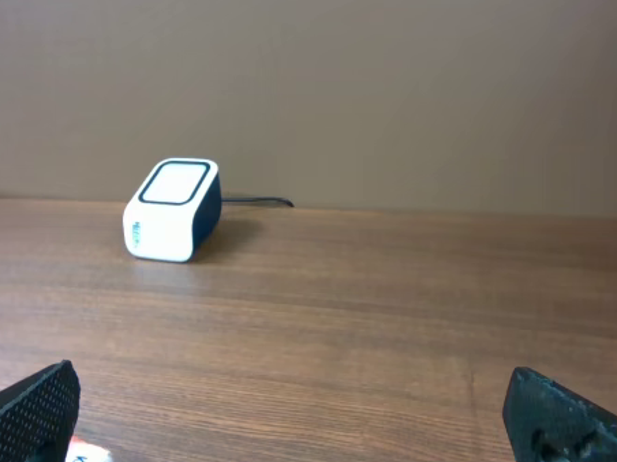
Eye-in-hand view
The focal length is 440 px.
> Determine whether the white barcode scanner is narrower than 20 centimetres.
Yes.
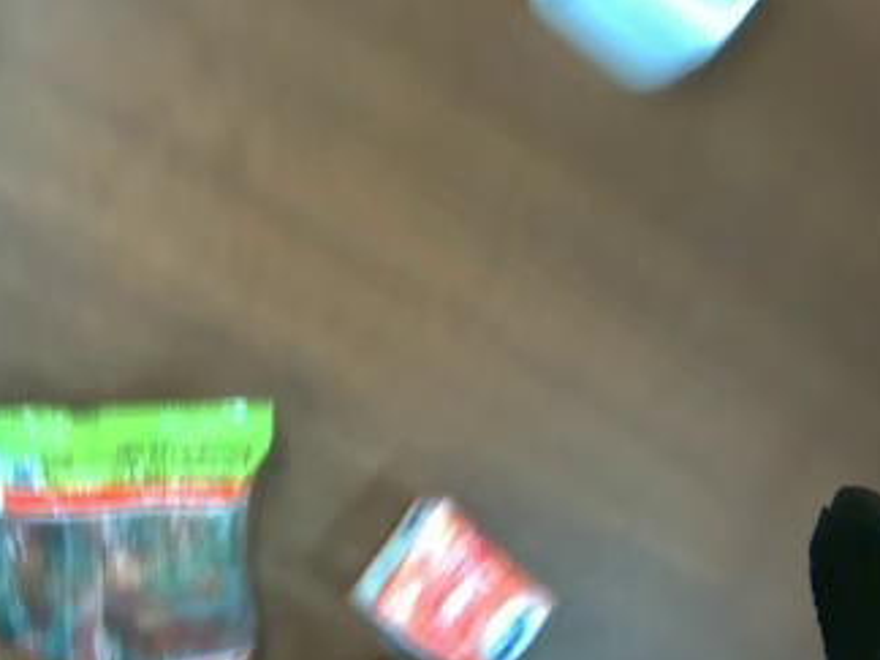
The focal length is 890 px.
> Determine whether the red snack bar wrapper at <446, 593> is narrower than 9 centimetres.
Yes.
